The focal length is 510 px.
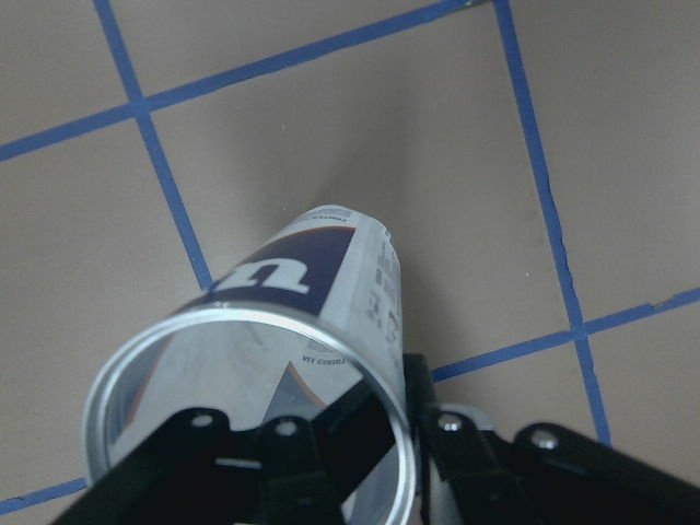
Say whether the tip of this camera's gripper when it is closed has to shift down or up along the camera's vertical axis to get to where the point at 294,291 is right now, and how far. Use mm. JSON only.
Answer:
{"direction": "up", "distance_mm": 30}

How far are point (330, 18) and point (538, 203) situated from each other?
180mm

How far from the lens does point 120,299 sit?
0.35 meters

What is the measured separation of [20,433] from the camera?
361 mm

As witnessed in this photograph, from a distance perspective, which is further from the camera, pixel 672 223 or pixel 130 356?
pixel 672 223

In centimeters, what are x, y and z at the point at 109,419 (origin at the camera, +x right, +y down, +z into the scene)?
(-7.9, 5.0, 16.1)

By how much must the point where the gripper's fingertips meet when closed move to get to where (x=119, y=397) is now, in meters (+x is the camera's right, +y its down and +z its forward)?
(-0.087, 0.005, 0.003)

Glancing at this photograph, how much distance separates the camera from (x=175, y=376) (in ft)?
0.58

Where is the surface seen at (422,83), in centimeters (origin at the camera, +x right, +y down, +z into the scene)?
(4.1, -11.3, 32.6)

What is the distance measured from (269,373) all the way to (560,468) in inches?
5.52

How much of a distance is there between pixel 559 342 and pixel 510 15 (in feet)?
0.72

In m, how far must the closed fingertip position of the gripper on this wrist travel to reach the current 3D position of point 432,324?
0.20

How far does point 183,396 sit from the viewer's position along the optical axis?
0.592ft

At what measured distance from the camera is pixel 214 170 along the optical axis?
0.33 metres

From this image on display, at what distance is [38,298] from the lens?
1.130 feet

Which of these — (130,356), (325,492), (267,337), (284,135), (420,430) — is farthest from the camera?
(284,135)

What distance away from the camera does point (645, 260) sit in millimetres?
351

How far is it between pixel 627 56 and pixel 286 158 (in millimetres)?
229

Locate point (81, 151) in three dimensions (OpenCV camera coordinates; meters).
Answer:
(-0.178, -0.070, 0.328)

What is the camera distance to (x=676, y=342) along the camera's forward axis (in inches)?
14.26

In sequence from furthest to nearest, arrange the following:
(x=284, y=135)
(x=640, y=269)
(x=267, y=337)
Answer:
1. (x=640, y=269)
2. (x=284, y=135)
3. (x=267, y=337)

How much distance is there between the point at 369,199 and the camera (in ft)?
1.11

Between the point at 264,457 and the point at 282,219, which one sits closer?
the point at 264,457

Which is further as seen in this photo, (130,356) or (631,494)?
(130,356)

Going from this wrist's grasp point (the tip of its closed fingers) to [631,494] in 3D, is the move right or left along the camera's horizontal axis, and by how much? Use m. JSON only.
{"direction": "right", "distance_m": 0.039}

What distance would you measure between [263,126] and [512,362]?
0.23 metres

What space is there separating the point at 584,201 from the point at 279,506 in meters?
0.32
